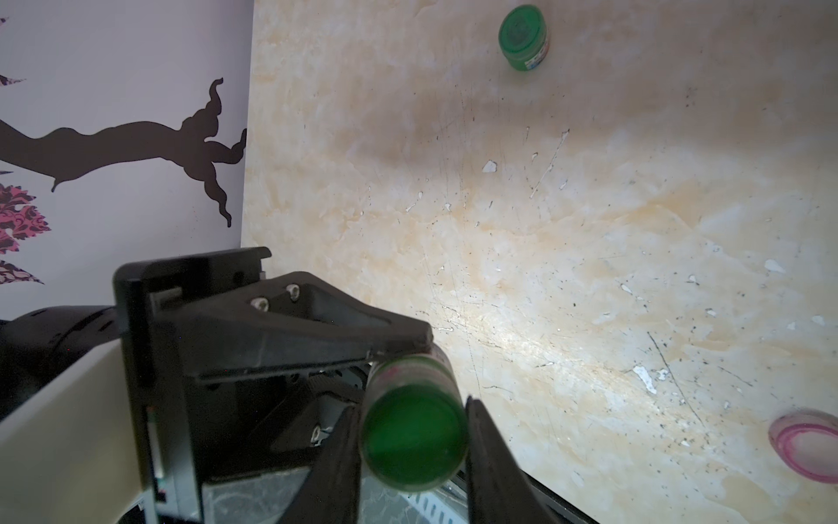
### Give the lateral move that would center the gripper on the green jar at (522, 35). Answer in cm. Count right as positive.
8.5

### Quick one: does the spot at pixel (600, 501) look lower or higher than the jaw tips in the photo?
lower

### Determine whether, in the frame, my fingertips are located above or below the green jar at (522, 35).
below

